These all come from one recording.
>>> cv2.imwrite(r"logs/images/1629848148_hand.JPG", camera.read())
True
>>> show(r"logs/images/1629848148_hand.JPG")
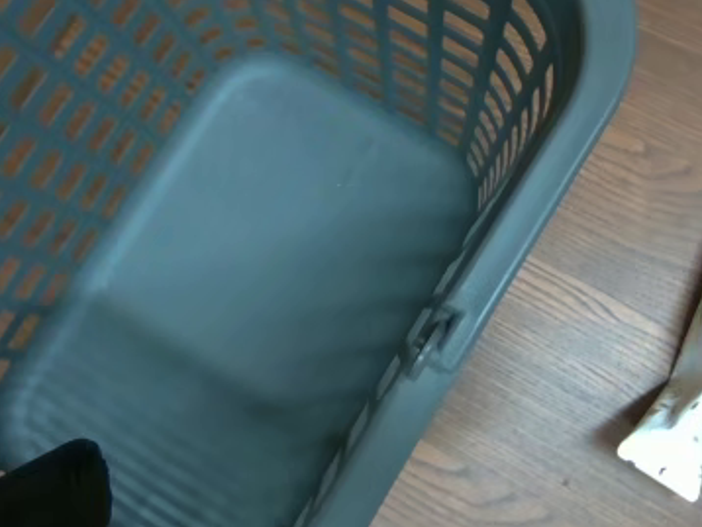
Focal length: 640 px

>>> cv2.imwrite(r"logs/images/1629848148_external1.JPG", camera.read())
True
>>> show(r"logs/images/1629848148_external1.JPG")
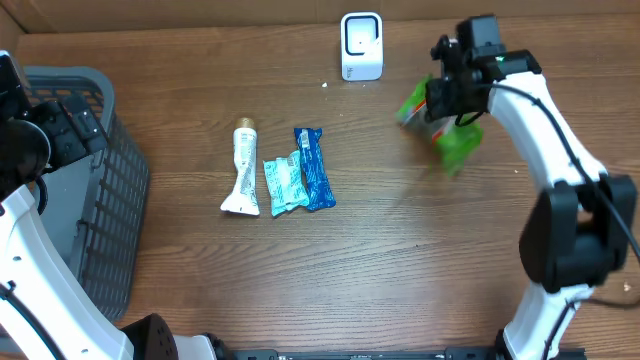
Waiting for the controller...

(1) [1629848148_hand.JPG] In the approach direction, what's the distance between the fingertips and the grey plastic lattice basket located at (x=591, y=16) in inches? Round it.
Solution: About 6 inches, forward only.
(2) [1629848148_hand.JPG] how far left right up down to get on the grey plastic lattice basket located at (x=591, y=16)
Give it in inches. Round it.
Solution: Approximately 2 inches to the right and 2 inches up.
